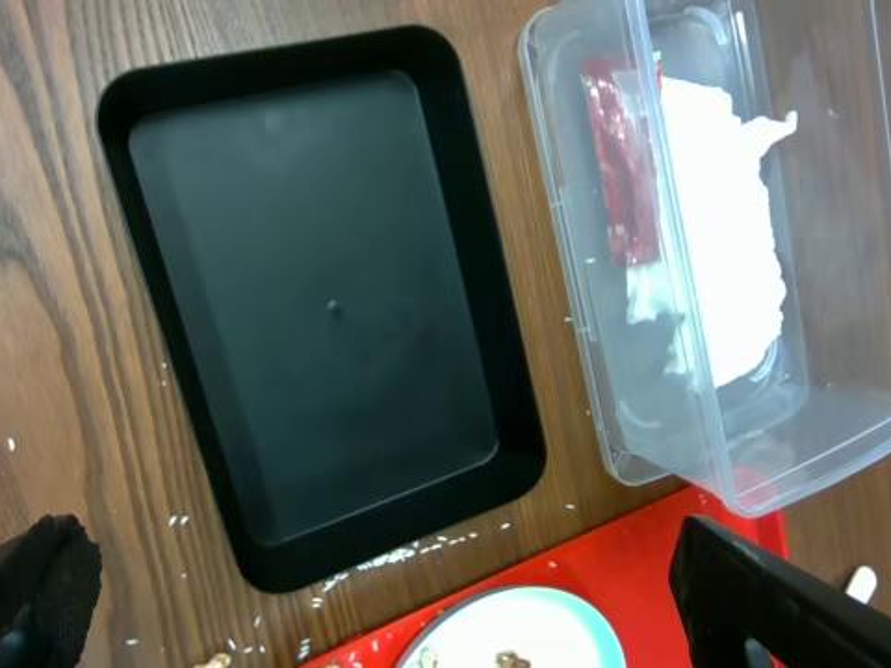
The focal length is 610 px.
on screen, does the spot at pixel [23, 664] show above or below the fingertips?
below

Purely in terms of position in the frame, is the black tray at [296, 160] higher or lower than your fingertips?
higher

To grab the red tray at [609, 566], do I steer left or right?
right

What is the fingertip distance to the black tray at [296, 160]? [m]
roughly 0.282 meters

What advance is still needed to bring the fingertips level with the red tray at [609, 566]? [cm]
roughly 24.0 centimeters

